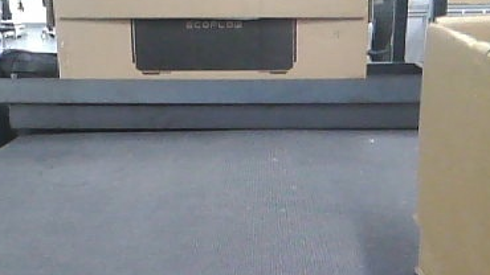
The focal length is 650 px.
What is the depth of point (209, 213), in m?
0.657
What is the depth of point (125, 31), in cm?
94.5
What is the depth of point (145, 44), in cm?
95.1
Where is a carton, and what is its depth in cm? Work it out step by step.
Pixel: (205, 1)
Endpoints: (54, 2), (368, 2)
Size in the image = 368 − 54 = 314 px
Real size ≈ 45.2 cm
Depth = focal length × real size / size in the image = 650 × 45.2 / 314 = 93.6 cm
